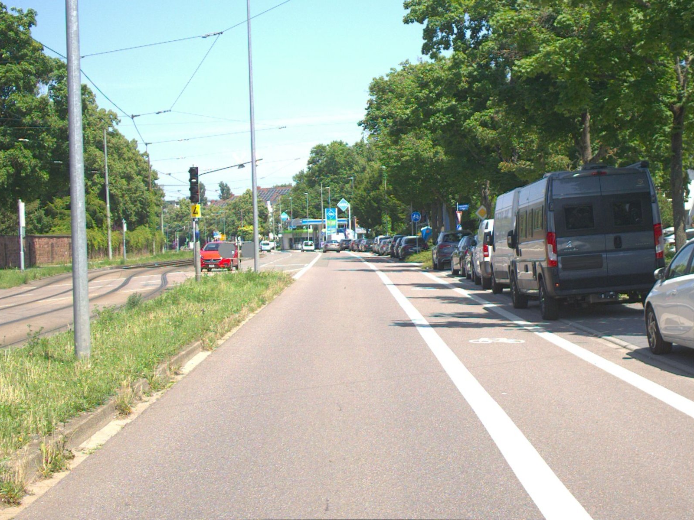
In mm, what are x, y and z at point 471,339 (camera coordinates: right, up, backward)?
(1829, -1166, -21767)

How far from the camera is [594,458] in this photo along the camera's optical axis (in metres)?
10.3

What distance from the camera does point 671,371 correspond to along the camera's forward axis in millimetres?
16848

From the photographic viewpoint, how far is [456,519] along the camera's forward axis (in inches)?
321

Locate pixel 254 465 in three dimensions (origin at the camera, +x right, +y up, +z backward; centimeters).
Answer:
(-63, -140, -1018)

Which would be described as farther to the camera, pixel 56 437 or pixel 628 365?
pixel 628 365

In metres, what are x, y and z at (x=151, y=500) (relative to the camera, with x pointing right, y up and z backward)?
(-1.15, -1.41, -8.79)

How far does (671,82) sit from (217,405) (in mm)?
19075

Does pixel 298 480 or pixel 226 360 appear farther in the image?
pixel 226 360

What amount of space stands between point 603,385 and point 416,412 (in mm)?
3098

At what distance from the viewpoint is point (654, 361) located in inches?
714

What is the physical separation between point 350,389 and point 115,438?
3932mm

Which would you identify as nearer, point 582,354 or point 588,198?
point 582,354

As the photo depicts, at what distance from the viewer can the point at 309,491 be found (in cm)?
901

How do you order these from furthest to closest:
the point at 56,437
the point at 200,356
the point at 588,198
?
the point at 588,198
the point at 200,356
the point at 56,437

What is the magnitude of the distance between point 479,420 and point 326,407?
5.17ft

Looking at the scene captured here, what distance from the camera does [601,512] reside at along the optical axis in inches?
331

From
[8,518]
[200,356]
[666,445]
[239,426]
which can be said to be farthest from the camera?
[200,356]

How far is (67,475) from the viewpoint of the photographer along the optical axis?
31.7 feet

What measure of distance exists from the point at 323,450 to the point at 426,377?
18.3 ft

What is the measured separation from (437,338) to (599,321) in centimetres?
446

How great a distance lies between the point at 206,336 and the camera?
20.2 metres

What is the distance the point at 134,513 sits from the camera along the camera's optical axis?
331 inches
